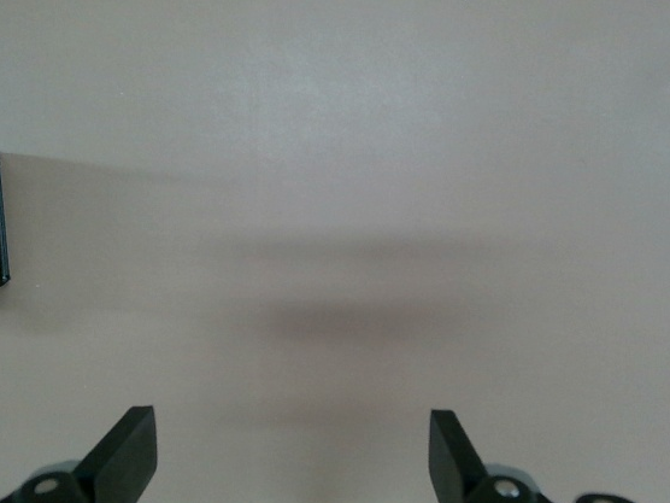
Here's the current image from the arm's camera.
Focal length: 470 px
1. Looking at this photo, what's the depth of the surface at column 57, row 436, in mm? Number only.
596
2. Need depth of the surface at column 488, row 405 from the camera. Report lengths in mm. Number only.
587
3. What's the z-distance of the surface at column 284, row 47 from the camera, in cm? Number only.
50.8
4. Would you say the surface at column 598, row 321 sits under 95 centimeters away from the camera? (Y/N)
Y
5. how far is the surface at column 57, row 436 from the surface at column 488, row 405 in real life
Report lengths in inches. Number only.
21.9
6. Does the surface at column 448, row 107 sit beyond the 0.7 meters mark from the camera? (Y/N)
N
